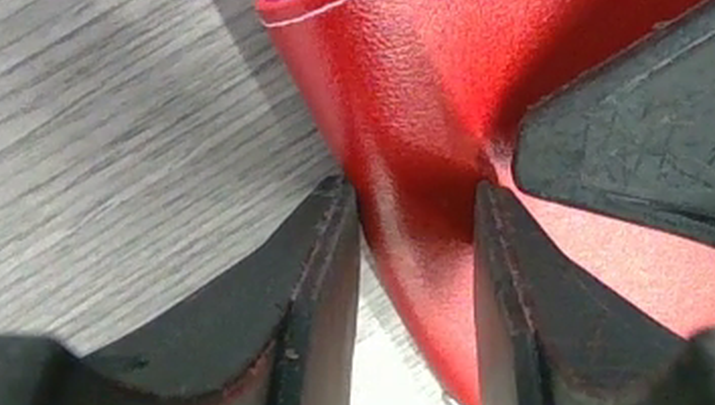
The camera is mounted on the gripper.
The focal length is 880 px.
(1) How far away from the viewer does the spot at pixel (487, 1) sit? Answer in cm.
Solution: 13.0 centimeters.
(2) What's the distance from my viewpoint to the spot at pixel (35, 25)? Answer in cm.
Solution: 13.0 centimeters.
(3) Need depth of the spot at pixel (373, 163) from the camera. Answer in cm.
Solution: 13.9 centimeters.
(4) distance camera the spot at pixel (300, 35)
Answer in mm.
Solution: 127 millimeters.
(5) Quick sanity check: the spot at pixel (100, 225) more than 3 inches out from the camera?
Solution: Yes.
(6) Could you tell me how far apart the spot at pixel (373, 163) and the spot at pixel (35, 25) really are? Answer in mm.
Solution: 54 millimeters.
